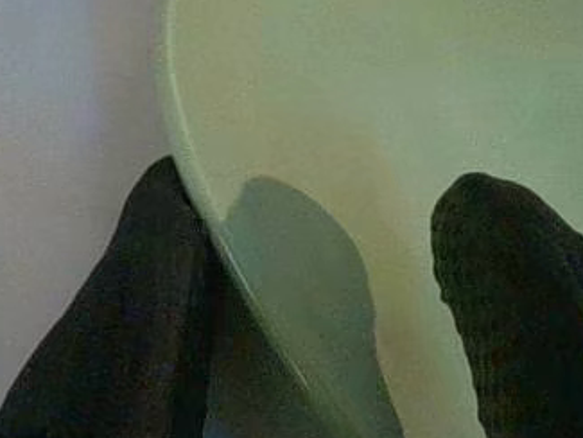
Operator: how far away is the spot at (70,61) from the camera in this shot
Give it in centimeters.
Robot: 11.7 cm
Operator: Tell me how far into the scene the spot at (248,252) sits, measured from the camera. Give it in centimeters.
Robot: 8.5 cm
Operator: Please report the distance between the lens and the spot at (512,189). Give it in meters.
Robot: 0.091 m
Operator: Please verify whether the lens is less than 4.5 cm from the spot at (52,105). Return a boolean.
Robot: false
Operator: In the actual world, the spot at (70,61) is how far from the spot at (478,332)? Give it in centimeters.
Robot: 7.6 cm
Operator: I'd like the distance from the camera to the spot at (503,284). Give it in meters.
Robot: 0.082 m
